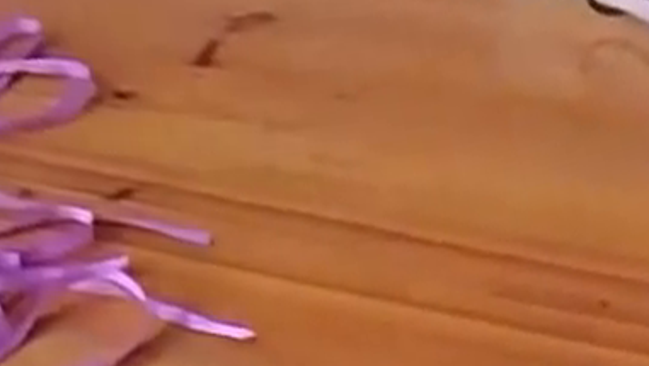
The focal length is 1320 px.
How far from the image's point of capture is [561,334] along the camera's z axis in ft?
1.843

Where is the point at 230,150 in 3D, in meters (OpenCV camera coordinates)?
(-0.051, -0.018, 0.724)

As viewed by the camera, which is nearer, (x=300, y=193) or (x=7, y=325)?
(x=7, y=325)

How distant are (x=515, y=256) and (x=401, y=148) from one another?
0.114 metres

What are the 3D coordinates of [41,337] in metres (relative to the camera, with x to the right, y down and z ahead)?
(-0.121, 0.066, 0.562)

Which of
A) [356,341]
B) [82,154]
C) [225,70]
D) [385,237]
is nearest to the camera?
[356,341]

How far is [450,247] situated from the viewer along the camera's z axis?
0.614m

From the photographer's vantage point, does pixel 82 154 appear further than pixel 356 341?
Yes

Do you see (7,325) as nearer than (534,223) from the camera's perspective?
Yes

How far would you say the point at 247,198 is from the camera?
0.670m

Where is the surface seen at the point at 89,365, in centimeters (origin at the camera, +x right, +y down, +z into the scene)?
(-9.8, 7.6, 54.6)

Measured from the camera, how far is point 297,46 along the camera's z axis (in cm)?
90.2

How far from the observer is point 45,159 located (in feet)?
2.384

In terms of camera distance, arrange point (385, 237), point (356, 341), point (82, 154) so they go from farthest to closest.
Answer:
1. point (82, 154)
2. point (385, 237)
3. point (356, 341)

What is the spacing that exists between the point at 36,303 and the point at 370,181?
180 mm

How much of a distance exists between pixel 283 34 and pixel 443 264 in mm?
337

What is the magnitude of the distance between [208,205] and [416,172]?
10.7cm

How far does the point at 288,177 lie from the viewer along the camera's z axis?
69.7cm

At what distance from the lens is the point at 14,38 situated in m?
0.863

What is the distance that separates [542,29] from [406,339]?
388 mm

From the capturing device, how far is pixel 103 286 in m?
0.588

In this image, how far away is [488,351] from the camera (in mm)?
553

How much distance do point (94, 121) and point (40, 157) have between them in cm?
3.7
